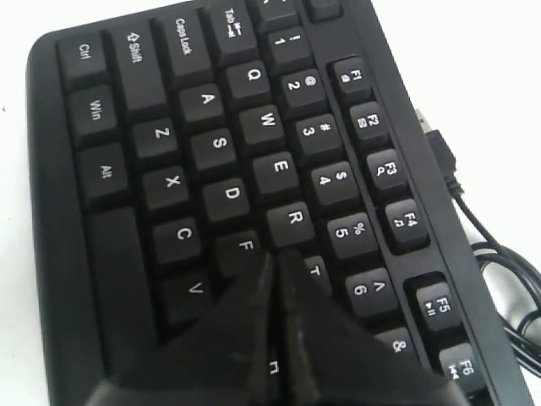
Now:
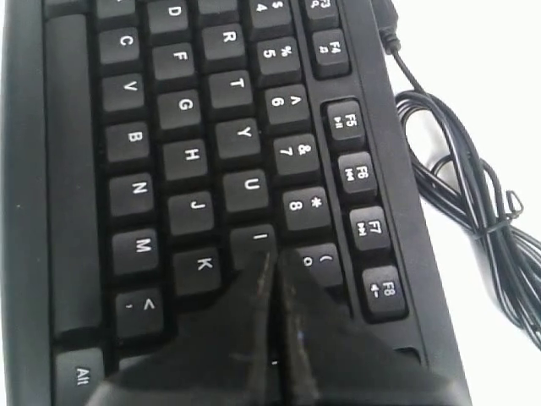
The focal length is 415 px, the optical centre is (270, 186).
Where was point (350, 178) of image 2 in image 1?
[455, 375]
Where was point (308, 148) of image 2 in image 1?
[403, 342]
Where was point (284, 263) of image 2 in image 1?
on the gripper
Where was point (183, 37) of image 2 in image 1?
[247, 219]
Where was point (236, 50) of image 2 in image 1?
[306, 230]
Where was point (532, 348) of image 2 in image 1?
out of view
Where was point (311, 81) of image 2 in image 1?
[390, 256]
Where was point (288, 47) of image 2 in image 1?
[361, 222]
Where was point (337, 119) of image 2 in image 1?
[429, 304]
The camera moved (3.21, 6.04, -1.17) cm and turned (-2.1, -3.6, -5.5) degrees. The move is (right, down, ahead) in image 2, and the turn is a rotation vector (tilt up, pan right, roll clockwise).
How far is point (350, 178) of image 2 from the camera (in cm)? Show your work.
Match in image 1: (455, 375)
Lens distortion: small
Corrected for the turn = (455, 375) rotated by (2.1, 3.6, 5.5) degrees = (465, 380)
Parallax in y = 380 - 178 = 202 px
Pixels from centre = 380 - 186 = 194 px
Depth = (focal length × move down - pixels from centre × move ahead) / parallax = (415 × 6.04 - 194 × (-1.17)) / 202 = (2506.6 - (-226.98)) / 202 = 2733.58 / 202 = 13.5 cm
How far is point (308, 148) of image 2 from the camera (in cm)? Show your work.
Match in image 1: (403, 342)
Lens distortion: small
Corrected for the turn = (403, 342) rotated by (2.1, 3.6, 5.5) degrees = (415, 341)
Parallax in y = 341 - 148 = 193 px
Pixels from centre = 341 - 186 = 155 px
Depth = (focal length × move down - pixels from centre × move ahead) / parallax = (415 × 6.04 - 155 × (-1.17)) / 193 = (2506.6 - (-181.35)) / 193 = 2687.95 / 193 = 13.9 cm
